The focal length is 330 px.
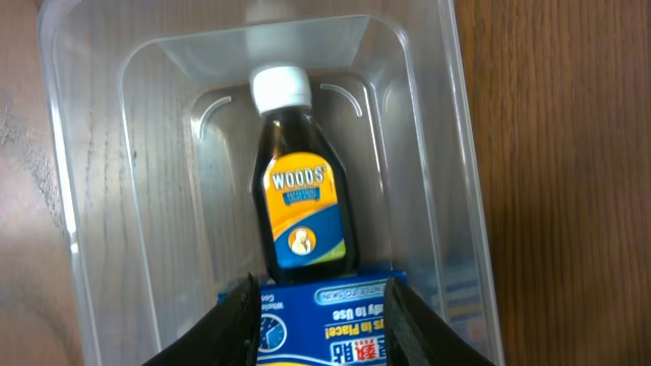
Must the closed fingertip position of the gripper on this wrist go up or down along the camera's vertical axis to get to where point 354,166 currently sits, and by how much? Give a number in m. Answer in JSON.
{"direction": "up", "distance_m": 0.044}

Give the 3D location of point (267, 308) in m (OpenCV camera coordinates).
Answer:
(-0.028, 0.064, 0.167)

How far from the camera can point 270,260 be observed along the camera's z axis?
6.72 inches

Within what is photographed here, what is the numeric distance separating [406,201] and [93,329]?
0.21 m

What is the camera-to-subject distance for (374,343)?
0.17m

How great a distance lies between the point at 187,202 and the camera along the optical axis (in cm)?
20.1

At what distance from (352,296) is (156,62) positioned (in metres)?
0.18

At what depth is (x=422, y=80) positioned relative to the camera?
20.8cm

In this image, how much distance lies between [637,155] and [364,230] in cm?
18.7

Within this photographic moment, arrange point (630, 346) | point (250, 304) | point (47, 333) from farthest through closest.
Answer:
point (630, 346) > point (47, 333) > point (250, 304)

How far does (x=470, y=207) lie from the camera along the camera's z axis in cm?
21.0

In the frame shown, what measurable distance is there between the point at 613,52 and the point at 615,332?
185 millimetres

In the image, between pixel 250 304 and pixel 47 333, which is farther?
pixel 47 333

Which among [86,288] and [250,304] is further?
[86,288]

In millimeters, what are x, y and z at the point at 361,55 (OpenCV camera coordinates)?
(24, -79, 206)

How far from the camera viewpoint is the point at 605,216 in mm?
215

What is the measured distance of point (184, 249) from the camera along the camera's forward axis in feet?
0.66

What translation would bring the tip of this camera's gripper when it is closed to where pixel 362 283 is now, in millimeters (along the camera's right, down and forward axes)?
(21, 17, 75)

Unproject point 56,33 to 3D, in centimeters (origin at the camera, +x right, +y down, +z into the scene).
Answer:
(-15.9, -8.9, 19.5)

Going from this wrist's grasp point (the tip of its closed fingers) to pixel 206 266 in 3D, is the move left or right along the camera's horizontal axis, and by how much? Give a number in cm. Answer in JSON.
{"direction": "left", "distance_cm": 7.1}

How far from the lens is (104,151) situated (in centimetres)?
19.7

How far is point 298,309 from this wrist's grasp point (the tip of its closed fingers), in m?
0.08

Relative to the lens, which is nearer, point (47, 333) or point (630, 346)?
point (47, 333)

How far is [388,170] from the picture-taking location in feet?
0.68

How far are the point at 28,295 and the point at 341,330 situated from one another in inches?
7.37

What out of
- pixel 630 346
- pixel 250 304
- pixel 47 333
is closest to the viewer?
pixel 250 304

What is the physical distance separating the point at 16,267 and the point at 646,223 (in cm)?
39.7
